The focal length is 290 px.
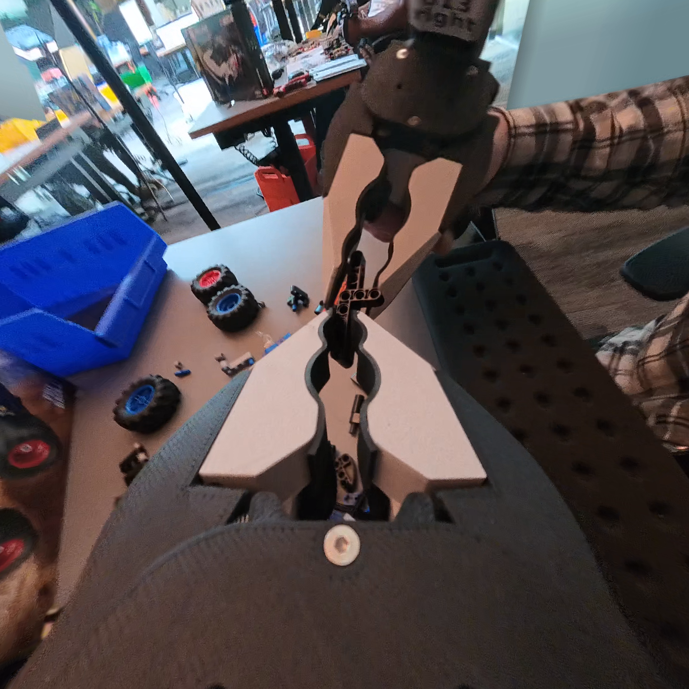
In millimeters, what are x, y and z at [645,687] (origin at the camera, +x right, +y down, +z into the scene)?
(40, 46, 39)

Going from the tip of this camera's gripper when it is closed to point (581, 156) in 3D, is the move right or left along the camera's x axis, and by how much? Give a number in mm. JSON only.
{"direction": "right", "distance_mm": 190}

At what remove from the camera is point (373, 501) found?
192 millimetres

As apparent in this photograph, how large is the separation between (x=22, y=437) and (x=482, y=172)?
423 mm

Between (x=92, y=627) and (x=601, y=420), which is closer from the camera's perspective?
(x=92, y=627)

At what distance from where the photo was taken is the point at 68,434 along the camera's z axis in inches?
12.06

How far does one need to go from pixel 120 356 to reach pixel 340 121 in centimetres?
35.7

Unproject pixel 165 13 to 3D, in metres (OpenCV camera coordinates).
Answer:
(-2.713, -5.021, 4.384)

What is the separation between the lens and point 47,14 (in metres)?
2.018

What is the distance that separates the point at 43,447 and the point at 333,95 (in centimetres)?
169.2

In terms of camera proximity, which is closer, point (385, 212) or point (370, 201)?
point (370, 201)

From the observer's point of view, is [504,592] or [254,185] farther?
[254,185]

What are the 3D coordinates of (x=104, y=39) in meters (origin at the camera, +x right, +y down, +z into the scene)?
(-3.391, -4.303, 4.080)

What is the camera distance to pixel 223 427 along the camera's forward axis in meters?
0.075

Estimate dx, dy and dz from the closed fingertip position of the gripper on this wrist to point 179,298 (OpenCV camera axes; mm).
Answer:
(-235, -49, 259)

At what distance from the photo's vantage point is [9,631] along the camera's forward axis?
0.614ft

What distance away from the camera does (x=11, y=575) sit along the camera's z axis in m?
0.204

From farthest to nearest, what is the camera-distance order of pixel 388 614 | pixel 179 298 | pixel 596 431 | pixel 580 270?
pixel 580 270
pixel 179 298
pixel 596 431
pixel 388 614

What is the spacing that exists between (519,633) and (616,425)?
183 mm

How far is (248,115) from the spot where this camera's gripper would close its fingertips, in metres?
1.440

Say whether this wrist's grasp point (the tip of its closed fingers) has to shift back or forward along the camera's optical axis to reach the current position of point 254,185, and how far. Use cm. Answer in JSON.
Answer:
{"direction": "forward", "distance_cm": 228.0}

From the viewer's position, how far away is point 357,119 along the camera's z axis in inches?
6.62

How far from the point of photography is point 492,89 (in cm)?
16.0

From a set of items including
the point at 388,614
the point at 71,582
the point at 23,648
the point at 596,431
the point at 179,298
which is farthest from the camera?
the point at 179,298

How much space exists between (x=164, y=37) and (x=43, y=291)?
19.860ft

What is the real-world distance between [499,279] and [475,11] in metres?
0.170

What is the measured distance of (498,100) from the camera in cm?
210.1
